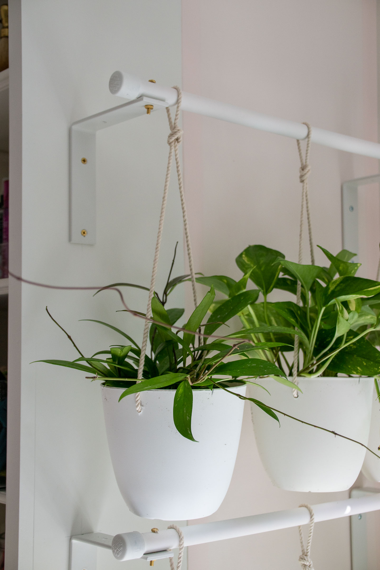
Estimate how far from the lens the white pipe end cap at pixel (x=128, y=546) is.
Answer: 85.9cm
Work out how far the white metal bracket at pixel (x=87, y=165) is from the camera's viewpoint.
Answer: 105.0cm
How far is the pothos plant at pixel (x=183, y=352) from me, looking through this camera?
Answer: 92.6cm
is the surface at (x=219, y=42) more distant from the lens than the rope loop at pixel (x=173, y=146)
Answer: Yes
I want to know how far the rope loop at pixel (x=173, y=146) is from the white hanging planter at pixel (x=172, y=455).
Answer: 34.1cm
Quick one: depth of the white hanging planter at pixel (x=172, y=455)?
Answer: 88.6cm
